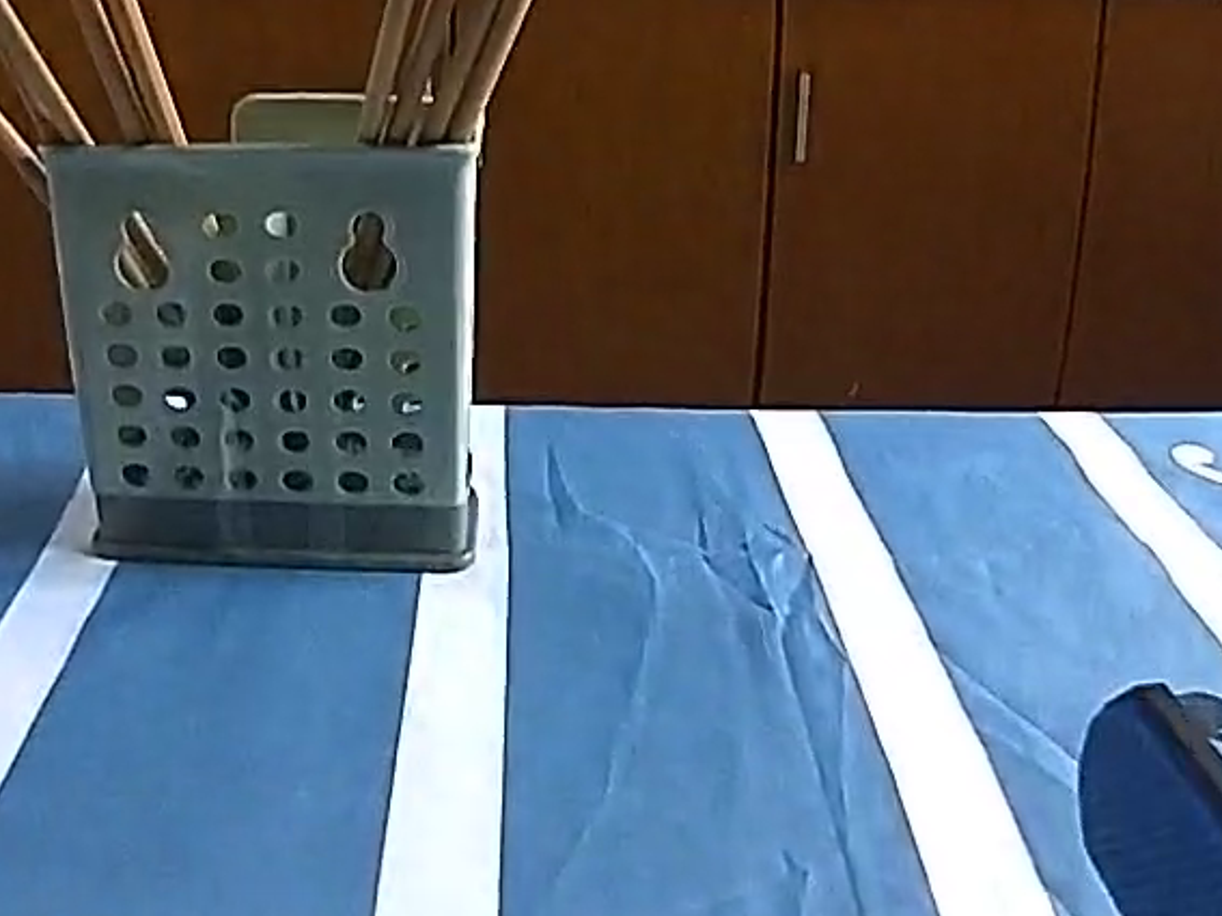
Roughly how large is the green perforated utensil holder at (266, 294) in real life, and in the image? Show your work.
True span ≈ 15.7 cm
Edges: (259, 95), (259, 561)
Span in pixels = 561 - 95 = 466 px
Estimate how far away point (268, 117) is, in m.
0.440
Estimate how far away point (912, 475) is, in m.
0.513
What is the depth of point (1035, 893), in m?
0.290
